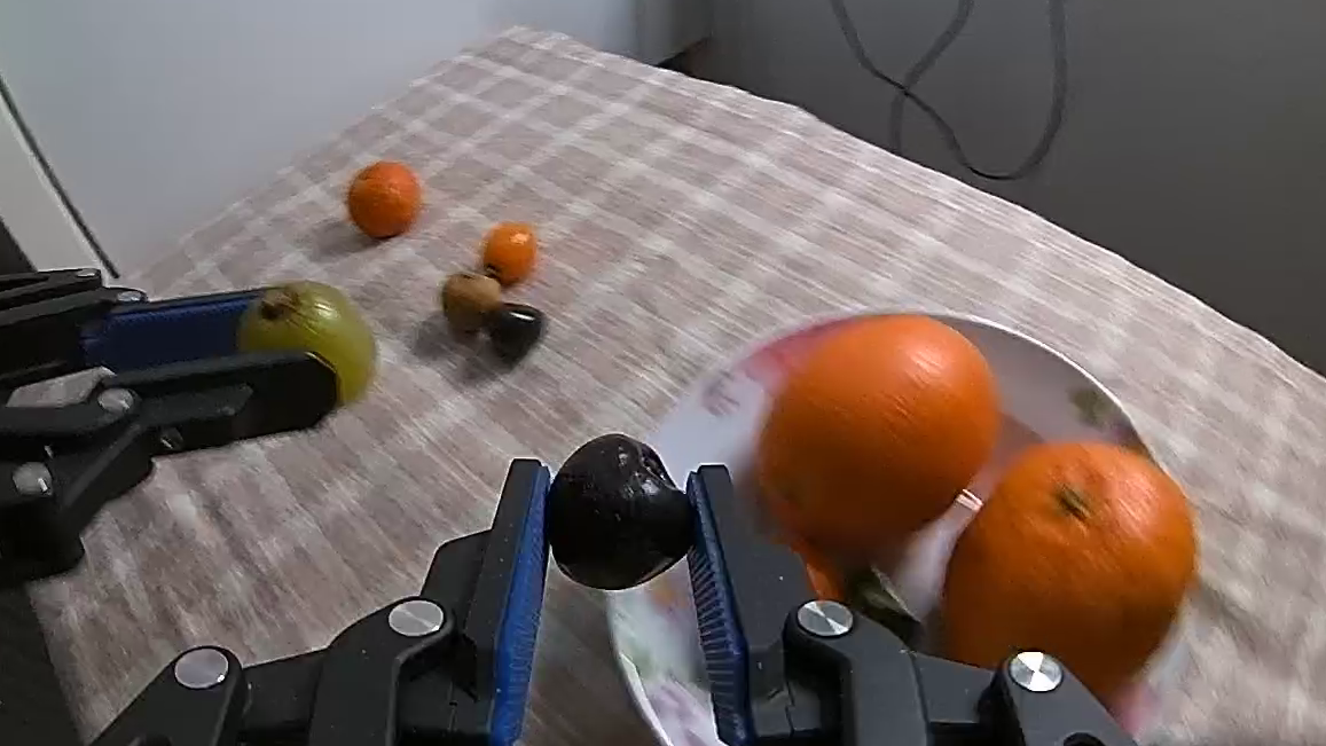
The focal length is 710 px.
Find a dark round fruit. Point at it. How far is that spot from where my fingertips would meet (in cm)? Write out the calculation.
Where the fingertips would meet: pixel (614, 499), depth ≈ 12.9 cm
Dark round fruit: pixel (617, 513), depth ≈ 10.9 cm
Forward = object depth − fingertip depth = 10.9 − 12.9 = -2.0 cm
Right of the fingertips ≈ 0.0 cm
Down from the fingertips ≈ -0.3 cm
Straight-line distance = √(forward² + right² + down²) = √((-2.0)² + 0.0² + (-0.3)²) = 2.0 cm
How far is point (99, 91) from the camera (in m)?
0.329
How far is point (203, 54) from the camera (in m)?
0.372
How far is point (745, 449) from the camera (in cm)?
22.0
